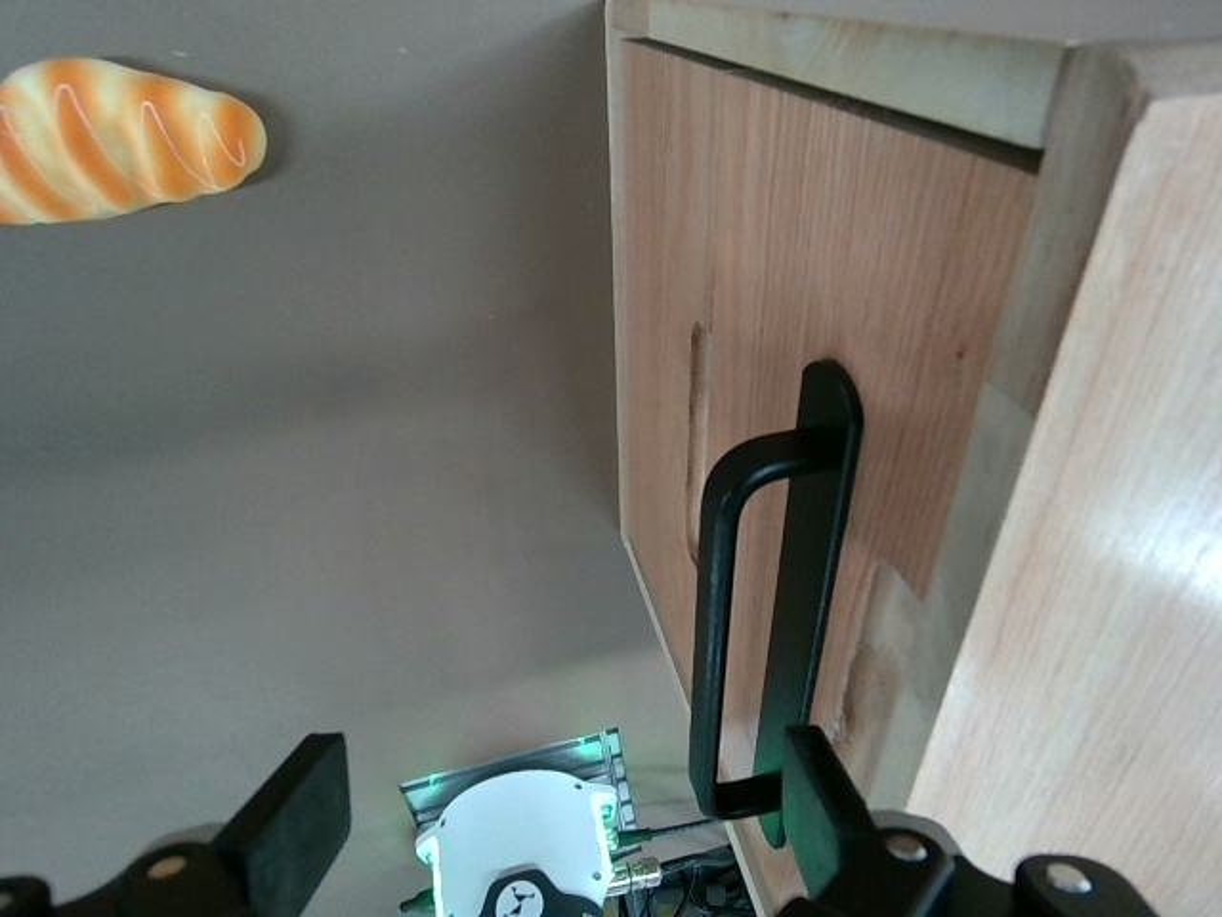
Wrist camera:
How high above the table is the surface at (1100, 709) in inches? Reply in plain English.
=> It's 13.0 inches up.
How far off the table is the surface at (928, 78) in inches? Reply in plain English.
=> It's 11.1 inches up.
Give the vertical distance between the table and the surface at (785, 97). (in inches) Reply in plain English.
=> It's 8.4 inches up.
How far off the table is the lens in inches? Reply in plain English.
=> The camera is at 16.4 inches.
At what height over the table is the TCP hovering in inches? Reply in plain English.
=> The drop is 12.1 inches.
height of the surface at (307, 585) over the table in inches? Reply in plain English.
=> Its height is 0.0 inches.
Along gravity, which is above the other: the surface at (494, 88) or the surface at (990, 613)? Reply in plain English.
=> The surface at (990, 613) is higher.
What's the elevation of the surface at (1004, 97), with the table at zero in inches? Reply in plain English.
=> It's 12.0 inches up.
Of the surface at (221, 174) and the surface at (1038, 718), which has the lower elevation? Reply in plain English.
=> It's the surface at (221, 174).
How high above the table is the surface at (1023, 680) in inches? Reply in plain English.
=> It's 13.0 inches up.
